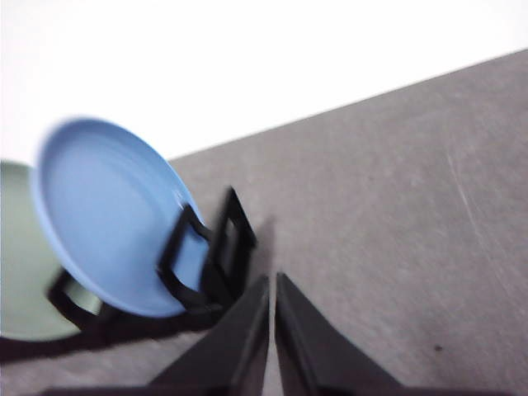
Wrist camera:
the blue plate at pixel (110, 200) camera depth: 359 millimetres
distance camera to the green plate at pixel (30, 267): 387 millimetres
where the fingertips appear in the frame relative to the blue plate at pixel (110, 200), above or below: below
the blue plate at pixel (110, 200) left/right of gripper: left
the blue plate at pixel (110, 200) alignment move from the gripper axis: left 154 millimetres; down 61 millimetres
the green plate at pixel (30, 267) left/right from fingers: left 250 millimetres
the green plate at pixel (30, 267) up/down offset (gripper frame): down 137 millimetres
